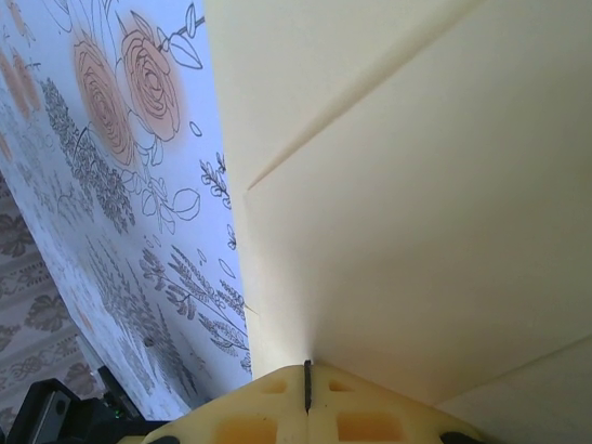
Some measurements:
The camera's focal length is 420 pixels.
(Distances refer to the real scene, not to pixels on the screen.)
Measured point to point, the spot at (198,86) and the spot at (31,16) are five inches apart.
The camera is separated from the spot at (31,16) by six inches.
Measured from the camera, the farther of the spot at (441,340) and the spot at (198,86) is the spot at (198,86).
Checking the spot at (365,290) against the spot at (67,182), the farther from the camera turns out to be the spot at (67,182).
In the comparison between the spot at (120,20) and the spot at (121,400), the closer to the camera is the spot at (120,20).
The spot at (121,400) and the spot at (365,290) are nineteen inches apart.
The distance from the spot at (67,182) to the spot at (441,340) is nine inches.
